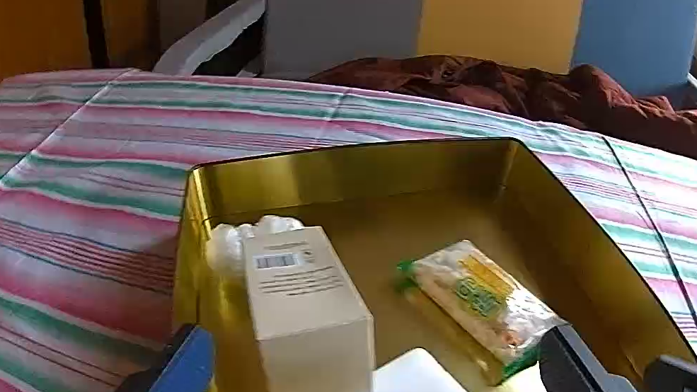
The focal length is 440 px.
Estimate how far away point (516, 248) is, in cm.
33.4
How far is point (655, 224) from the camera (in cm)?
38.3
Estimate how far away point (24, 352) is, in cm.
21.0
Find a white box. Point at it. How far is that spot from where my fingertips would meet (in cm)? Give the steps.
Where the fingertips would meet: pixel (373, 317), depth ≈ 13.1 cm
White box: pixel (312, 321), depth ≈ 18.1 cm
Forward = object depth - fingertip depth = 18.1 - 13.1 = 5.0 cm
Right of the fingertips ≈ -2.6 cm
Down from the fingertips ≈ 1.6 cm
Total distance = √(forward² + right² + down²) = √(5.0² + (-2.6)² + 1.6²) = 5.9 cm
